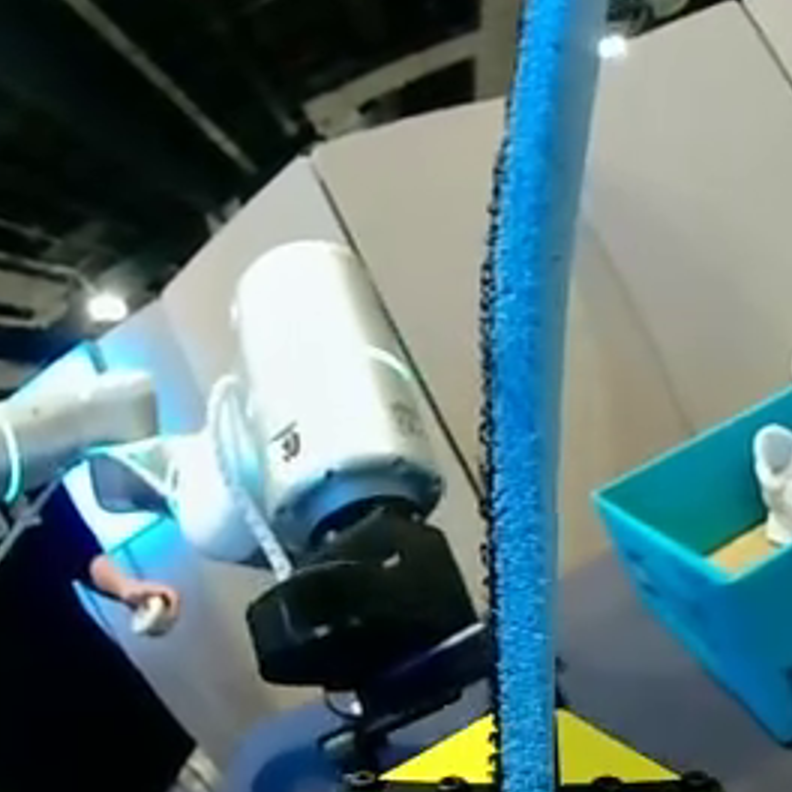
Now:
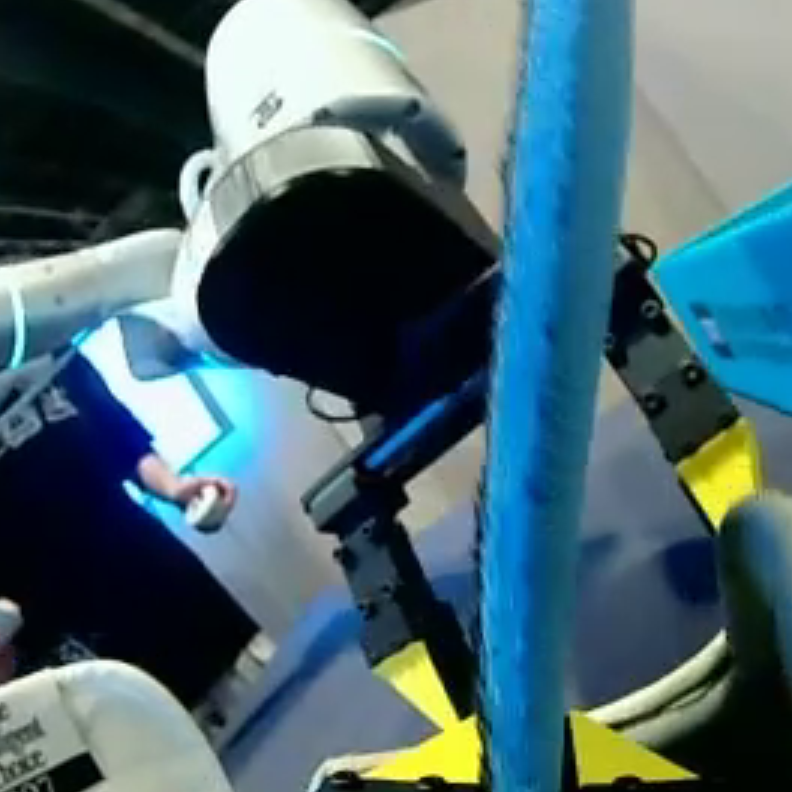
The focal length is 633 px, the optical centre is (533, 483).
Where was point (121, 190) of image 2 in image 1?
[79, 215]
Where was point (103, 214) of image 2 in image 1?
[57, 236]
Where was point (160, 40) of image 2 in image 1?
[142, 68]
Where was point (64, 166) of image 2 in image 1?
[30, 181]
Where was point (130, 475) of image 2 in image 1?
[81, 574]
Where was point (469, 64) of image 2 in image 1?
[440, 184]
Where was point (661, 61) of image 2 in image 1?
[623, 203]
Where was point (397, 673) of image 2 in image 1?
out of view
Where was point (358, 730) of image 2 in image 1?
out of view
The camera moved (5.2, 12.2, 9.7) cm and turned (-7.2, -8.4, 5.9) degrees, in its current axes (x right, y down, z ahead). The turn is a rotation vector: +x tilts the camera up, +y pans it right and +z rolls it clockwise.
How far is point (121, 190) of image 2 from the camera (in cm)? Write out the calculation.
Match in image 1: (79, 215)
Lens distortion: too large to triangulate
Depth by eye ≈ 454.0 cm
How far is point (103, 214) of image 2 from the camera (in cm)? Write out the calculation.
Match in image 1: (57, 236)
Lens distortion: too large to triangulate
Depth by eye ≈ 458.0 cm
